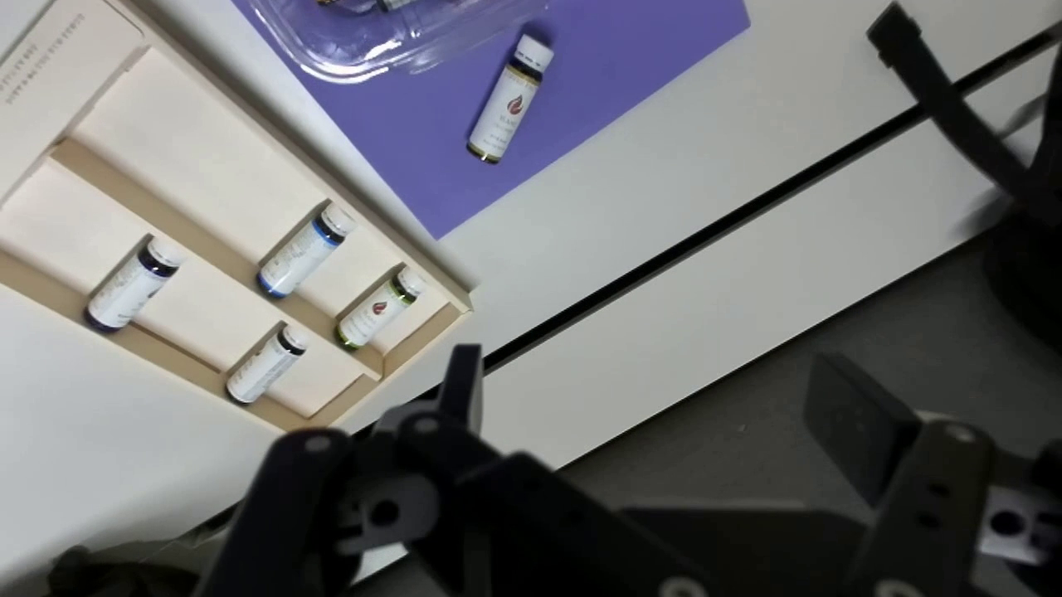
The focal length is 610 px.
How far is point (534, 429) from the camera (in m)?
0.570
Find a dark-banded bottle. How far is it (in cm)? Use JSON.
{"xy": [132, 283], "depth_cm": 37.6}
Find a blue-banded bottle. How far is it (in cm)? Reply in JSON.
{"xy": [302, 253], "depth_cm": 39.0}
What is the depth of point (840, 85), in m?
0.446
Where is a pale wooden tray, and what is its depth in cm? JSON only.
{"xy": [212, 240], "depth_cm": 39.1}
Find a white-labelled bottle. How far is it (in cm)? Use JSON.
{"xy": [263, 364], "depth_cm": 43.1}
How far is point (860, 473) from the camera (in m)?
0.134
